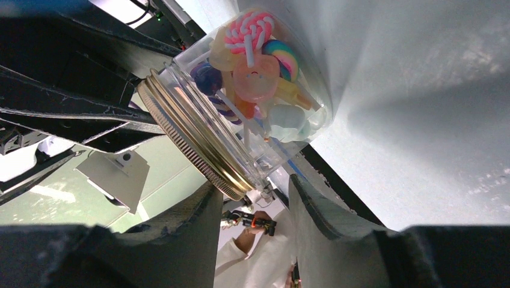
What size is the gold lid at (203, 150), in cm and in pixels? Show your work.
Real span ~ 6.8 cm
Opposite edges: (147, 77), (240, 198)
Apparent span = sqrt((240 - 147)**2 + (198 - 77)**2) = 153 px
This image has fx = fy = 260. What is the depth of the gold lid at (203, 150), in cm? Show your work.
Depth = focal length * real span / apparent span = 260 * 6.8 / 153 = 11.6 cm
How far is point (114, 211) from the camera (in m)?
1.57
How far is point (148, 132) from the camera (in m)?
0.18
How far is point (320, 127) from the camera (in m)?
0.12
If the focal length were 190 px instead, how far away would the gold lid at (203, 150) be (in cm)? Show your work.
Depth = focal length * real span / apparent span = 190 * 6.8 / 153 = 8.4 cm
